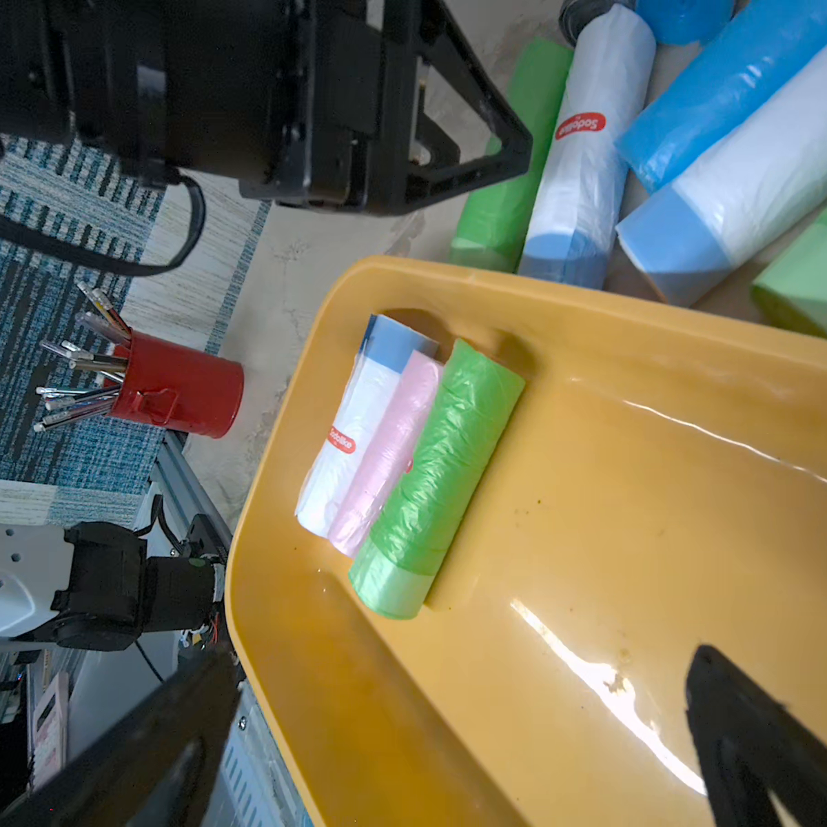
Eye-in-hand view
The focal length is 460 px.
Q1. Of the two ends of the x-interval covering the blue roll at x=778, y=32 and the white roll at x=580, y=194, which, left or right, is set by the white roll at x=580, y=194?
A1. Left.

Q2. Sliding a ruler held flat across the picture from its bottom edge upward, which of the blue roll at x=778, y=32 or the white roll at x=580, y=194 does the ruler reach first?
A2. The white roll.

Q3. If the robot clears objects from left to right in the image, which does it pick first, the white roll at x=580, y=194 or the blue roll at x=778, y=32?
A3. The white roll.

